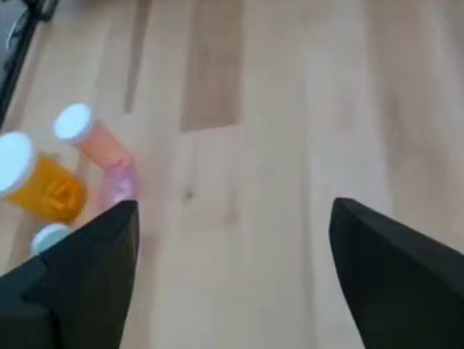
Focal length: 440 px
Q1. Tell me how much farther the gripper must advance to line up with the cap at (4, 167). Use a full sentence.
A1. The approach-axis offset between the TCP and the cap at (4, 167) is 153 mm.

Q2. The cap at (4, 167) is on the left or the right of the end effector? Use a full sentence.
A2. With respect to the fingers, the cap at (4, 167) is located on the left.

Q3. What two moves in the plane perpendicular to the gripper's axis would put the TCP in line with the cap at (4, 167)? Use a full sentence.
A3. The sideways and vertical offset from the gripper's axis to the cap at (4, 167) is 129 mm left and 54 mm down.

